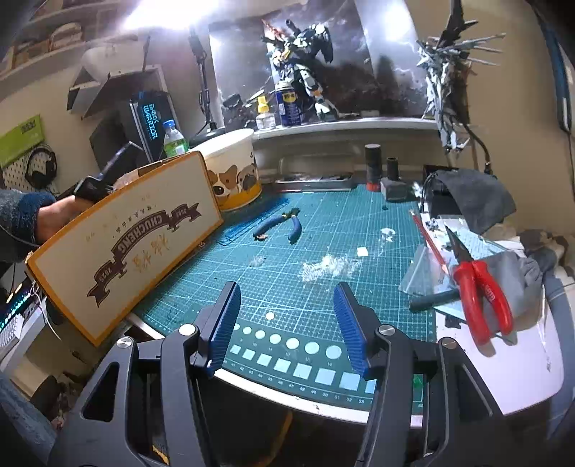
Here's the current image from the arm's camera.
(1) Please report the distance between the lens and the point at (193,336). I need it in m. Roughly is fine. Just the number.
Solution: 0.07
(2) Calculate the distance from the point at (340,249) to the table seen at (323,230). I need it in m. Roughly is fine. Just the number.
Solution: 0.06
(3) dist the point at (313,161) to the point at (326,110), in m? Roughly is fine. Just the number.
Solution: 0.15
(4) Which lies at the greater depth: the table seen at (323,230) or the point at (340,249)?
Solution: table seen at (323,230)
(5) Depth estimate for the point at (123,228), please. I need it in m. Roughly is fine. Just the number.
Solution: 0.25
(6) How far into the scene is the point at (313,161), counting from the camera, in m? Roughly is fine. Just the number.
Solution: 0.55
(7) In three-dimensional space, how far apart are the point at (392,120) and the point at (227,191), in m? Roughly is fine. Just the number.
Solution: 0.37
